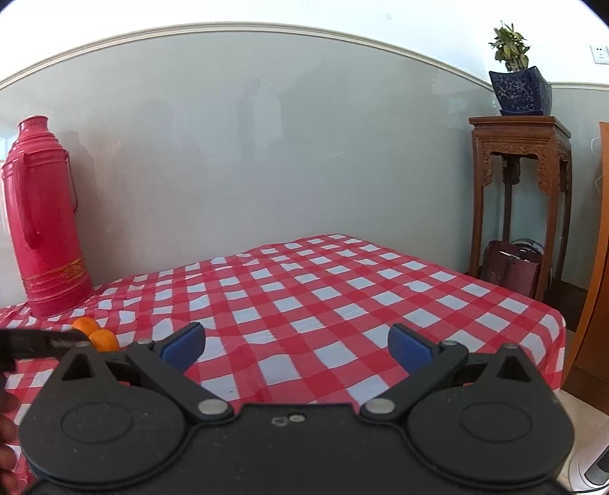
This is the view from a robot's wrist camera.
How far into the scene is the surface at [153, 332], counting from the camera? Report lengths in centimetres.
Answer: About 30.8 centimetres
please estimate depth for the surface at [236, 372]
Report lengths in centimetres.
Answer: About 23.7 centimetres
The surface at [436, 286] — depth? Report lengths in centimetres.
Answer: About 35.2 centimetres
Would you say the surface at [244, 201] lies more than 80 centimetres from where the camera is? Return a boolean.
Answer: False
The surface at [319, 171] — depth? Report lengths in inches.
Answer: About 25.7 inches
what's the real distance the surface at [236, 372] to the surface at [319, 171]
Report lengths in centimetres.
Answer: About 53.0 centimetres
